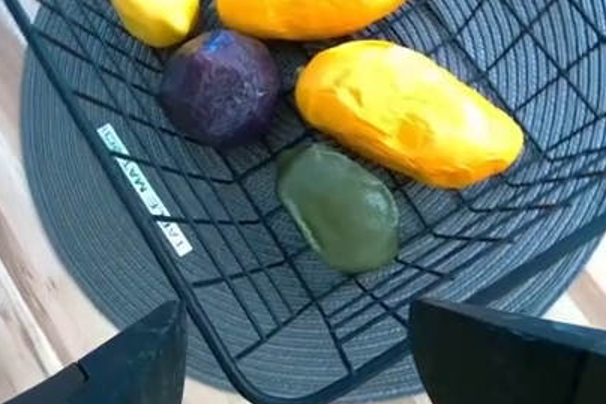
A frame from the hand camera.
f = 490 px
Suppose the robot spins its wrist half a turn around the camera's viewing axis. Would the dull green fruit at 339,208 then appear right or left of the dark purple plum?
Left.

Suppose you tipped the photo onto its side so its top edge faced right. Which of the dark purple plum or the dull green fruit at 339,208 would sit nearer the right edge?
The dark purple plum.

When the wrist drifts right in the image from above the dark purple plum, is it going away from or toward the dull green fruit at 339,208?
Toward.

